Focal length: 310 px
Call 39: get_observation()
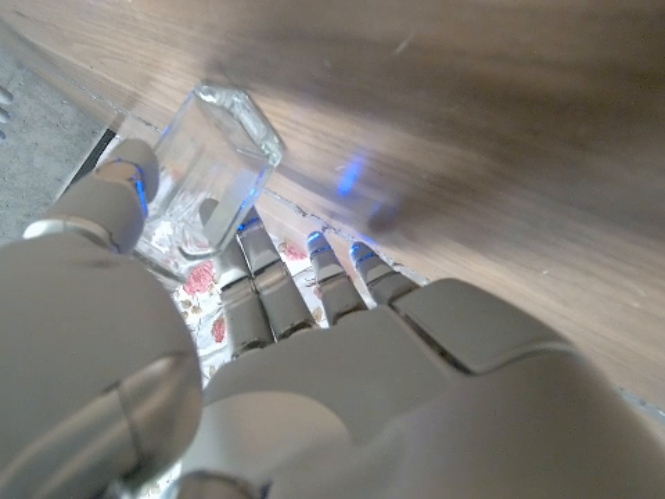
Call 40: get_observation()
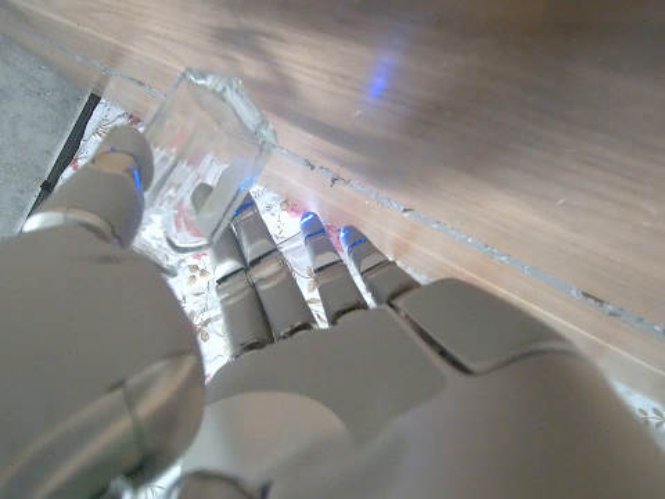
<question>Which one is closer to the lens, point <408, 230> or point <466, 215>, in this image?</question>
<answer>Point <466, 215>.</answer>
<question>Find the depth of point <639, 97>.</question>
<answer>0.075m.</answer>
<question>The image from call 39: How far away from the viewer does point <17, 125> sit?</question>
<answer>0.661m.</answer>
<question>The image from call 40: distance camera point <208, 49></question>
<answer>0.156m.</answer>
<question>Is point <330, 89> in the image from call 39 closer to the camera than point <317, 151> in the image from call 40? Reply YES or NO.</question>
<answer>YES.</answer>
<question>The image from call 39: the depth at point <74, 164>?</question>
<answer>0.787m.</answer>
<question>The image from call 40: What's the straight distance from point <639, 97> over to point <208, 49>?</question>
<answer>0.165m.</answer>
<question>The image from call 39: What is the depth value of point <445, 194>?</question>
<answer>0.109m.</answer>
